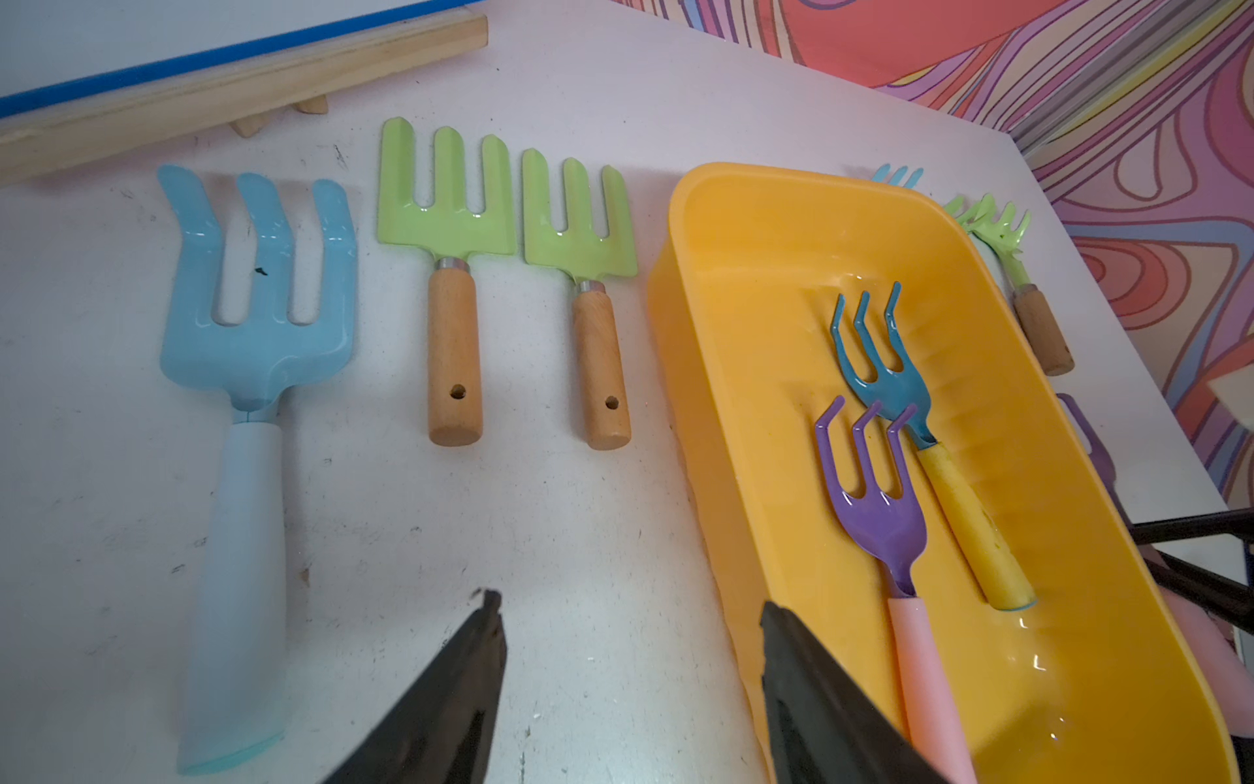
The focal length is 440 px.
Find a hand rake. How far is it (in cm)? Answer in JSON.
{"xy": [255, 357], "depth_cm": 18.0}
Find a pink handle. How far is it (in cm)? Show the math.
Position in the image: (934, 722)
Edge pixels: (904, 700), (949, 686)
Size in pixels = √((949 - 904)² + (700 - 686)²) = 47 px
True size ≈ 2.4 cm
Depth = focal length × true size / size in pixels = 440 × 2.4 / 47 = 22.5 cm
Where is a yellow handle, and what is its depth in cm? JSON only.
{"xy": [999, 573], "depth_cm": 27.4}
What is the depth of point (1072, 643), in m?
0.266
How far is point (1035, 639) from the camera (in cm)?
27.9
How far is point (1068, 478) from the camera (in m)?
0.270
